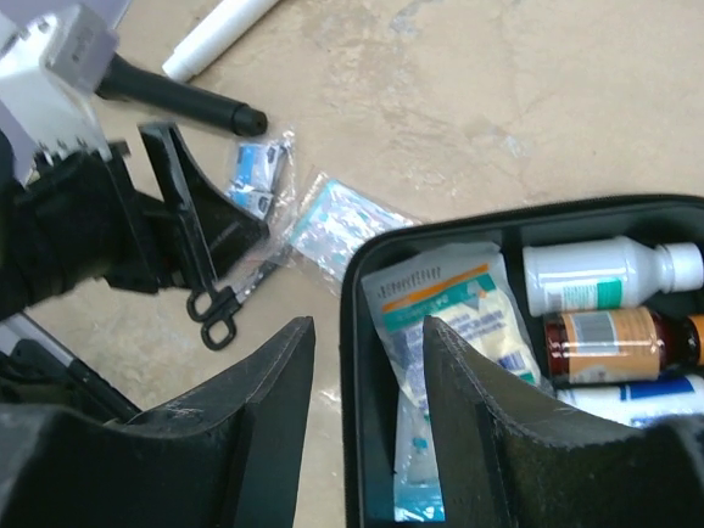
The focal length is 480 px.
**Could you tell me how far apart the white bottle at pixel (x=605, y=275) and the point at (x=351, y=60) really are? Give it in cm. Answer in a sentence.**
The actual distance between the white bottle at pixel (x=605, y=275) and the point at (x=351, y=60) is close to 29.5 centimetres.

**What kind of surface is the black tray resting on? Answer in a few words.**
A mottled beige, stone-like surface

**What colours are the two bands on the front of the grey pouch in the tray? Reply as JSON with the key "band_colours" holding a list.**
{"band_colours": ["orange", "teal"]}

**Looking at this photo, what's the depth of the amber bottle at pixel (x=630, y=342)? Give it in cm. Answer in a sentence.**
The scene depth at the amber bottle at pixel (x=630, y=342) is 26.6 centimetres.

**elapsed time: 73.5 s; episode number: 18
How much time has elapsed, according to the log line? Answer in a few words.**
73.5 s

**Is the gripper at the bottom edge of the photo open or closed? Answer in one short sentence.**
The gripper is open, with a gap between its two fingers.

